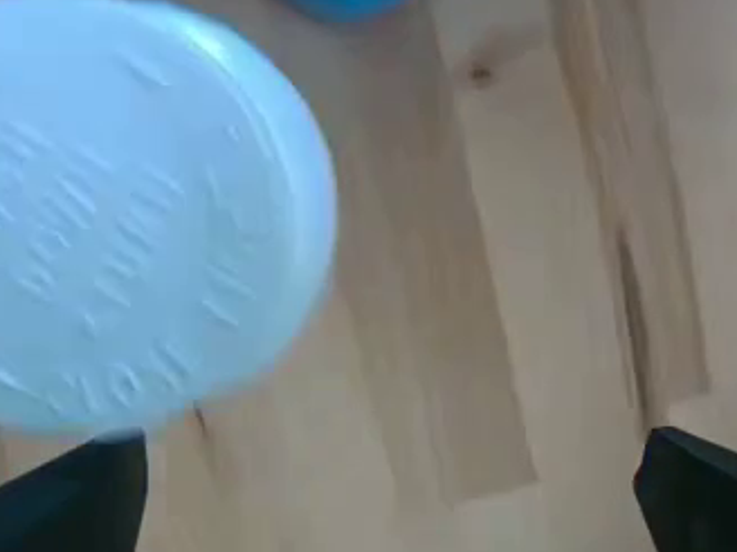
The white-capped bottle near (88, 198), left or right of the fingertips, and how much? 0.037 m left
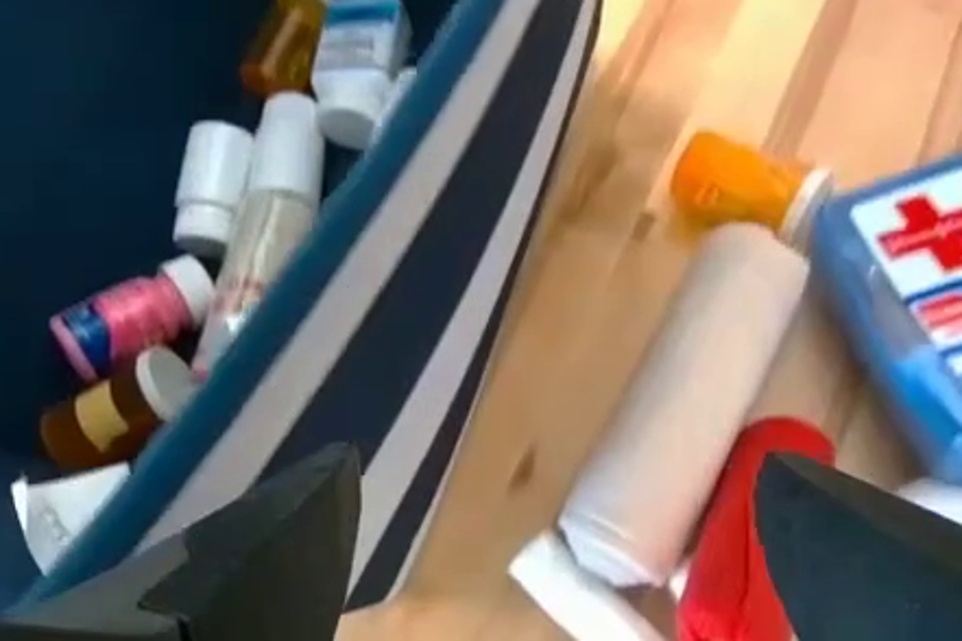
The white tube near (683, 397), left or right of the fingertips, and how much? 0.071 m right
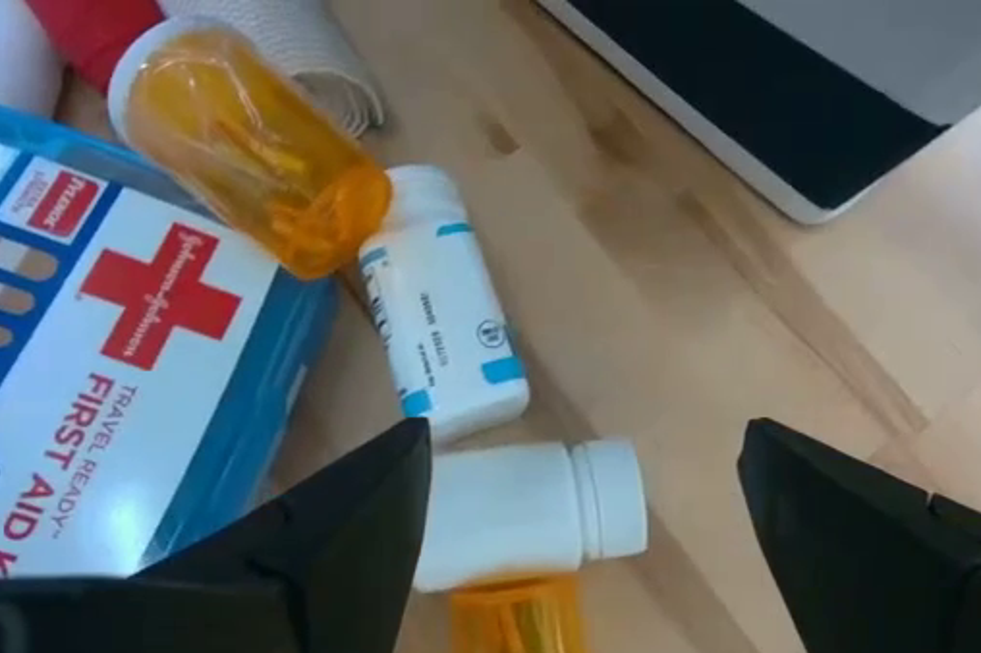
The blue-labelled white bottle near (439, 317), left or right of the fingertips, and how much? 0.041 m left
